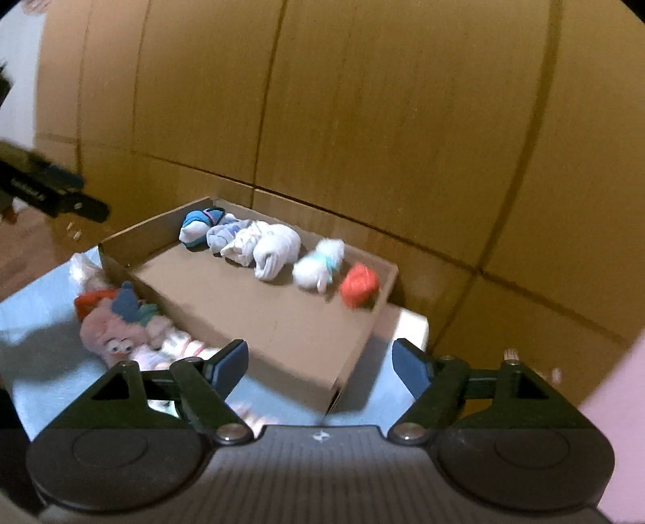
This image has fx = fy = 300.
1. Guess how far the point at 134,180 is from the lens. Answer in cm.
56.5 cm.
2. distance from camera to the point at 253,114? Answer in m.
0.380 m.
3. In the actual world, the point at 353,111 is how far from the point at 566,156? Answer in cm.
25.7 cm.
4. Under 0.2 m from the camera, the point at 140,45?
No.
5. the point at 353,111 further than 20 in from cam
No.
